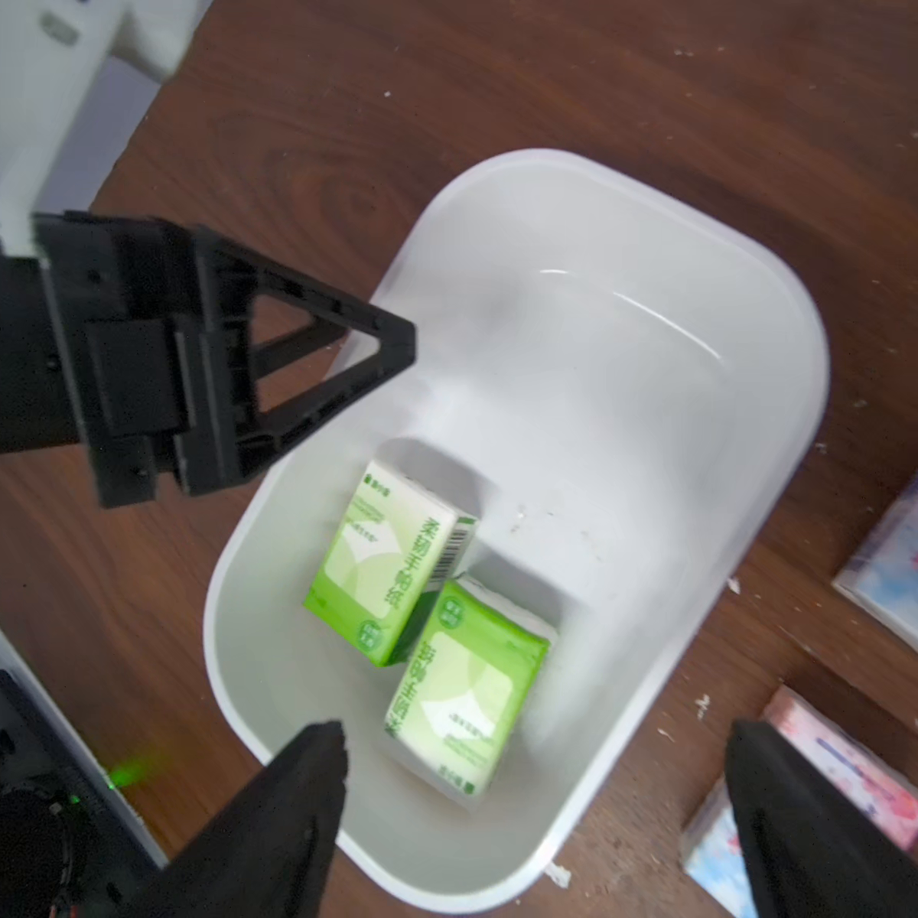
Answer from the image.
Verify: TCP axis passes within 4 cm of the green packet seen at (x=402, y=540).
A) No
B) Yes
A
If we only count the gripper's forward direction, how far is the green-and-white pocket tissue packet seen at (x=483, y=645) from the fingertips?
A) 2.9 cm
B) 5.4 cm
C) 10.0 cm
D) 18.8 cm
C
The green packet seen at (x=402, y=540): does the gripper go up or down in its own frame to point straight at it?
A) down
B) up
A
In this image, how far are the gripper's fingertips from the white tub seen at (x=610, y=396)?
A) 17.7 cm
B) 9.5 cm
A
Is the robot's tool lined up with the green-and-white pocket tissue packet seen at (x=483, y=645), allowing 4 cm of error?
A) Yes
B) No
B
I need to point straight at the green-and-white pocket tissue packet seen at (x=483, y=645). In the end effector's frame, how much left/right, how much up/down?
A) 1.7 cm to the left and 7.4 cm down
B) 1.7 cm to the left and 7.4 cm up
A
